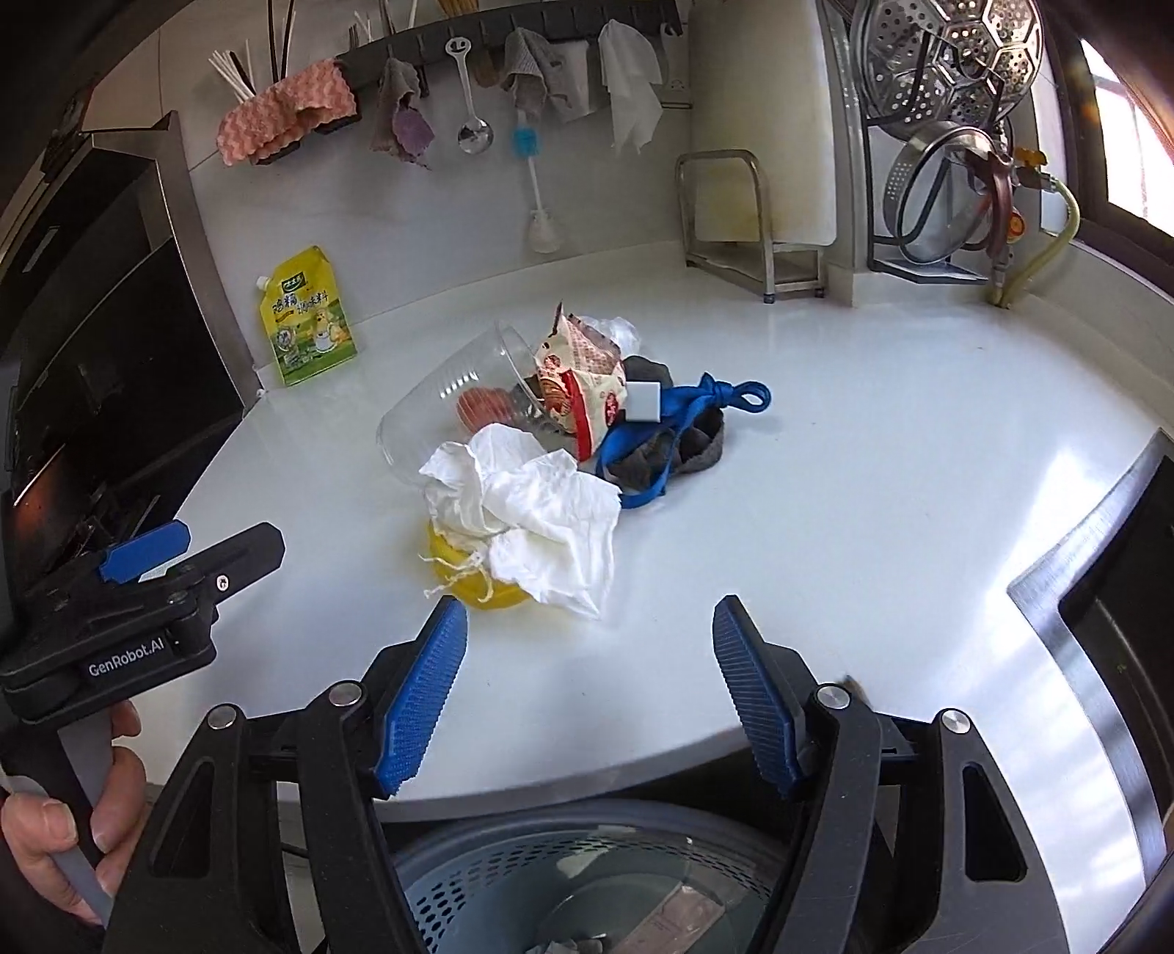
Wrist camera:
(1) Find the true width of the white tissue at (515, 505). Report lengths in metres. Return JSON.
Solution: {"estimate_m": 0.086}
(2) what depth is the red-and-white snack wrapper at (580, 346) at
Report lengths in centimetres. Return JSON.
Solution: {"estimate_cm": 24.8}
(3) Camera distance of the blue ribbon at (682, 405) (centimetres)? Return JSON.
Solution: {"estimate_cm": 22.5}
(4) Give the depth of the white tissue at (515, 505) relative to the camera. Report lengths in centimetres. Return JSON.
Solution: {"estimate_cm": 18.2}
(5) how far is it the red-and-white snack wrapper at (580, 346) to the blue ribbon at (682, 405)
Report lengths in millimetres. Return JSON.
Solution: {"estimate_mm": 70}
